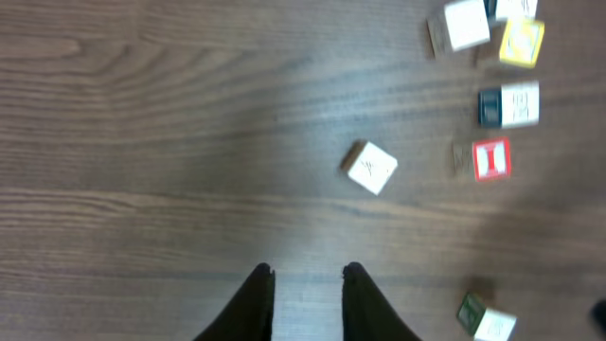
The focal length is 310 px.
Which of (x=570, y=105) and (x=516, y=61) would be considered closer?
(x=516, y=61)

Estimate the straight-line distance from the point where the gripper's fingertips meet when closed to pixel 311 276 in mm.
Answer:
199

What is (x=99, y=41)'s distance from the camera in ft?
0.802

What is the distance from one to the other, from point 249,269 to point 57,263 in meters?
0.169

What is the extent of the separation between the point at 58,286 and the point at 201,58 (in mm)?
239

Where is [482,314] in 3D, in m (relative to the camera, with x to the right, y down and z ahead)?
(0.156, 0.125, 0.267)

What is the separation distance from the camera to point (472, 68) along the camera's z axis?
0.861 ft

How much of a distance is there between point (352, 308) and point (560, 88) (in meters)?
0.309

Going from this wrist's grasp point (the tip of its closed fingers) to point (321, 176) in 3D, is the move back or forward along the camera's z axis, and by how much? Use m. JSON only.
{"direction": "forward", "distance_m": 0.175}

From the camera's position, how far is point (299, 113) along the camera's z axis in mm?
261

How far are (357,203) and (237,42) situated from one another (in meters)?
0.170

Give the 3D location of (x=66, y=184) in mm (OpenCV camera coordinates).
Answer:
(-202, 11, 260)

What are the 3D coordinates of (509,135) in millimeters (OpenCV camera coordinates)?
(184, -32, 273)

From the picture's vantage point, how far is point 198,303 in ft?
0.926

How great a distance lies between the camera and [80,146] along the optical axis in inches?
10.07

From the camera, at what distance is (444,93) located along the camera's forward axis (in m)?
0.264

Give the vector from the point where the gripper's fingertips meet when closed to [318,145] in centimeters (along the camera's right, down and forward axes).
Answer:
(1.4, -5.6, 17.1)

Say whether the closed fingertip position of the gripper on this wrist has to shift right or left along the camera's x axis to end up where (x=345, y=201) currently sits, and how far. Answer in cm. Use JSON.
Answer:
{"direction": "right", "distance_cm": 3.8}

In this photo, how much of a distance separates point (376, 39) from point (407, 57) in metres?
0.031

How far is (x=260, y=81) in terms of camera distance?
0.839 ft

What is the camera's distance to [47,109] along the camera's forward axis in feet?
0.820

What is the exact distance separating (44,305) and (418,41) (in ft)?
1.321

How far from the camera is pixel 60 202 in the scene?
26.1 cm

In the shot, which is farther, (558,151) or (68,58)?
(558,151)

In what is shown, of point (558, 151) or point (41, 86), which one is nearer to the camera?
point (41, 86)
